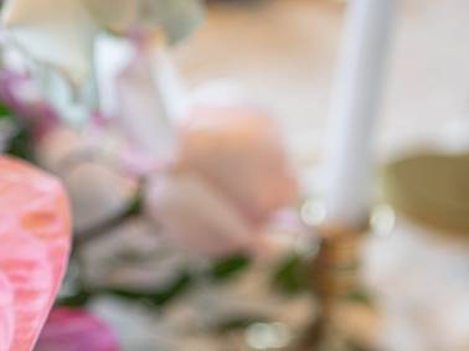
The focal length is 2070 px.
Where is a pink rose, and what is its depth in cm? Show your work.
Position in the image: (204, 156)
Edges: (139, 40), (258, 246)
Size in pixels = √((258 - 139)² + (246 - 40)²) = 238 px
Actual size ≈ 8.6 cm
Distance = focal length · actual size / size in pixels = 2070 · 8.6 / 238 = 74.8 cm
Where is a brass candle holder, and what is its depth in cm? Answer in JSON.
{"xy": [318, 347], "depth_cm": 81.1}
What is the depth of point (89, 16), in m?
0.61
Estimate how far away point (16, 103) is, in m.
0.74
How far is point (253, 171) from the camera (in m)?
0.75
